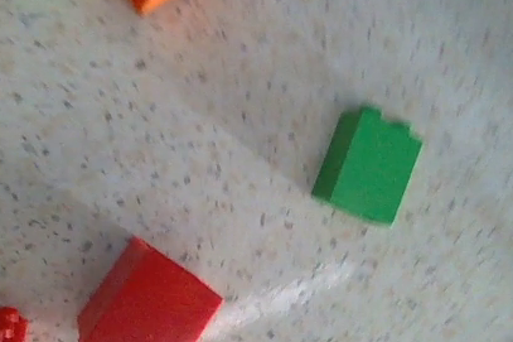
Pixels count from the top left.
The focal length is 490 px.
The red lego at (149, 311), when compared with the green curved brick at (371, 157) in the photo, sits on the left.
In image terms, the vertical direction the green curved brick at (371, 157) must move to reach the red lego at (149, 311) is down.
